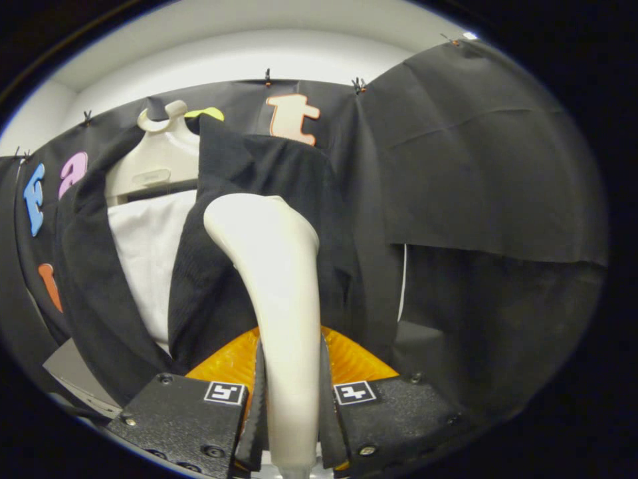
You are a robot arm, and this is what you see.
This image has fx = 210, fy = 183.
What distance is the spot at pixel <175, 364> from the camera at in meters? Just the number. 0.139
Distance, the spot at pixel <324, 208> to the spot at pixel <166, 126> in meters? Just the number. 0.222
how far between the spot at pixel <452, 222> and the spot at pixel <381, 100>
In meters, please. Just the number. 0.571
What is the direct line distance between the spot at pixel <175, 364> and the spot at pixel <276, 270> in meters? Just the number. 0.171
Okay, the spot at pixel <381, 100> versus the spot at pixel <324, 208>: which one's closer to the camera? spot at pixel <324, 208>
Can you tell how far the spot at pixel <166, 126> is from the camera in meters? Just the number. 0.168
